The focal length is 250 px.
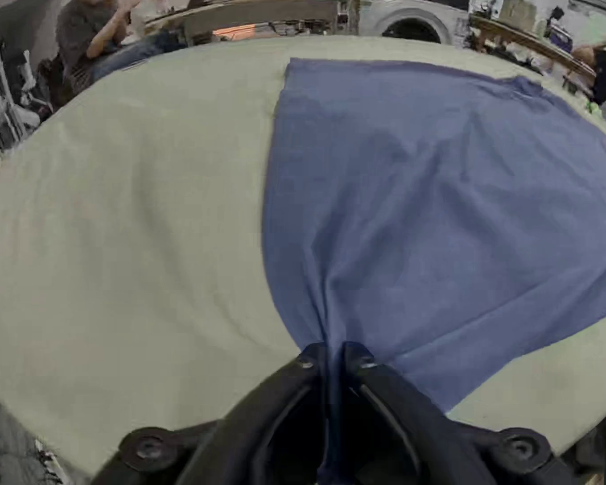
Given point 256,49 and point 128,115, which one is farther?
point 256,49

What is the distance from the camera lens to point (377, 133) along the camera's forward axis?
8.15 inches

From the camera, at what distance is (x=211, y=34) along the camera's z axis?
1063mm

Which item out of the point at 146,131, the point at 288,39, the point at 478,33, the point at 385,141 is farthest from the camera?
the point at 478,33

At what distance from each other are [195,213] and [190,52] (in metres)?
0.835

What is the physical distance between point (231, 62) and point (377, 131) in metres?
0.407

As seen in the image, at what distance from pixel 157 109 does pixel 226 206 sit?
0.834 feet

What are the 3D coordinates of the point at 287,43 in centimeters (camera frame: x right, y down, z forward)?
(-5.9, -54.7, 56.4)

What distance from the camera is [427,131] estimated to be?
21.1 cm

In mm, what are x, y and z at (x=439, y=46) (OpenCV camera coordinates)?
(499, -752, 675)

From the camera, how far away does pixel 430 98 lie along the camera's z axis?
0.256 m

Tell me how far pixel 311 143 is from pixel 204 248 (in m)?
0.121

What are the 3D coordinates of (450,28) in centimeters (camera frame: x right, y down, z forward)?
(72.2, -110.9, 83.8)

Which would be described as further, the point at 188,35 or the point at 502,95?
the point at 188,35

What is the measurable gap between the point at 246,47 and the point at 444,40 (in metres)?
1.092

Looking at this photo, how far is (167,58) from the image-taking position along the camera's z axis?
64.8 centimetres

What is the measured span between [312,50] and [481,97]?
0.389 meters

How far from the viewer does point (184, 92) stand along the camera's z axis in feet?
1.053

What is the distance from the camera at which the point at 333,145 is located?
20.0 cm

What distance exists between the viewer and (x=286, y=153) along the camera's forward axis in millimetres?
198

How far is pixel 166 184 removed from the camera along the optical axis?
18.2 cm

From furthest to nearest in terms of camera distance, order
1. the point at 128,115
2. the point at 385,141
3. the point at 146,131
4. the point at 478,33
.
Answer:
1. the point at 478,33
2. the point at 128,115
3. the point at 146,131
4. the point at 385,141

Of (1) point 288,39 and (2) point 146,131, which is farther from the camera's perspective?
(1) point 288,39
